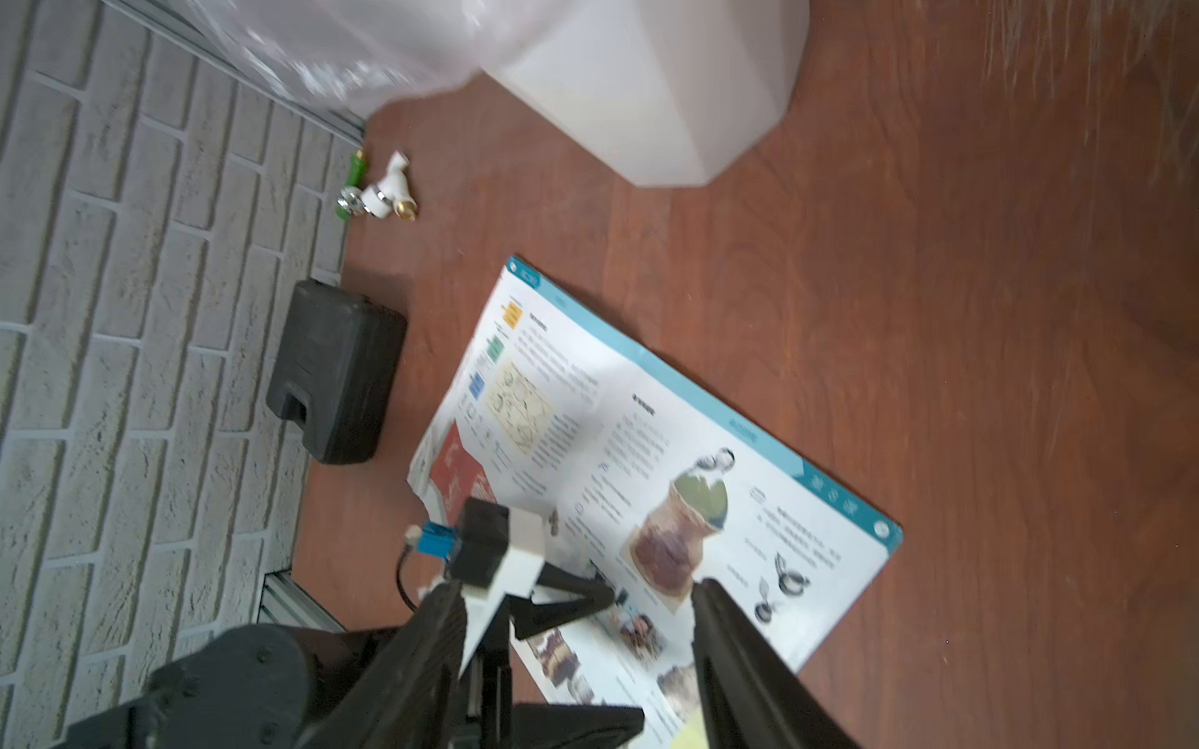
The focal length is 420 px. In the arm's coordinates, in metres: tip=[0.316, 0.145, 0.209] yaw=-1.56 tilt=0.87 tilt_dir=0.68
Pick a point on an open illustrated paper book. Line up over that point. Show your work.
Open illustrated paper book: pixel (649, 453)
Where the gripper would land: (785, 511)
Error right in the image ≈ -0.093 m
Error up in the image ≈ 0.033 m
Image right, in the arm's axes = (cos(yaw), sin(yaw)) = (cos(-1.56), sin(-1.56)) = (0.011, -1.000)
Image up, in the arm's axes = (-sin(yaw), cos(yaw)) = (1.000, 0.011)
Move = error right × image right + error up × image up = -0.093 × (0.011, -1.000) + 0.033 × (1.000, 0.011) = (0.032, 0.093) m
New position = tip + move = (0.316, 0.145) + (0.032, 0.093) = (0.348, 0.238) m
Length of the move = √(0.032² + 0.093²) = 0.098 m
Already lined up (within 0.02 m)? 0.098 ≥ 0.02, so no
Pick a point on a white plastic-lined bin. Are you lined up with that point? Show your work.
White plastic-lined bin: pixel (680, 97)
Where the gripper would land: (785, 511)
Error right in the image ≈ -0.015 m
Error up in the image ≈ 0.206 m
Image right, in the arm's axes = (cos(yaw), sin(yaw)) = (cos(-1.56), sin(-1.56)) = (0.011, -1.000)
Image up, in the arm's axes = (-sin(yaw), cos(yaw)) = (1.000, 0.011)
Move = error right × image right + error up × image up = -0.015 × (0.011, -1.000) + 0.206 × (1.000, 0.011) = (0.206, 0.017) m
New position = tip + move = (0.316, 0.145) + (0.206, 0.017) = (0.522, 0.162) m
Length of the move = √(0.206² + 0.017²) = 0.207 m
Lined up (within 0.02 m)? 0.207 ≥ 0.02, so no
